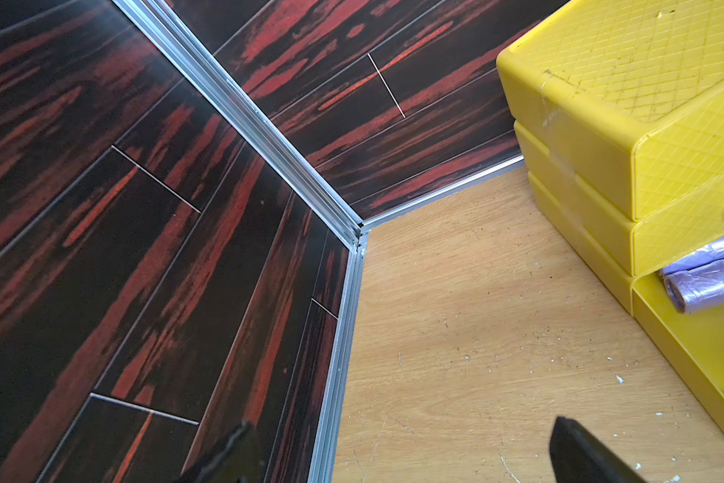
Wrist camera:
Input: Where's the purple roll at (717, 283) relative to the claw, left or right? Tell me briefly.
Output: Confirmed: right.
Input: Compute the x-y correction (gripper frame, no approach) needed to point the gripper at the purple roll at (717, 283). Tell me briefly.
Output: Move 28.5 centimetres to the right and 5.6 centimetres down.
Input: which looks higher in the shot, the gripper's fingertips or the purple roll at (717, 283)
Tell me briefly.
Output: The purple roll at (717, 283) is higher in the shot.
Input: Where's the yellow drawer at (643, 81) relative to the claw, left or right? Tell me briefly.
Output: Confirmed: right.
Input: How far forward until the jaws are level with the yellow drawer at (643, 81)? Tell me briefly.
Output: That'd be 17.3 centimetres.
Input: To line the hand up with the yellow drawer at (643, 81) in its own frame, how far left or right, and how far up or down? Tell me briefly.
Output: Move 16.3 centimetres to the right and 9.4 centimetres up.
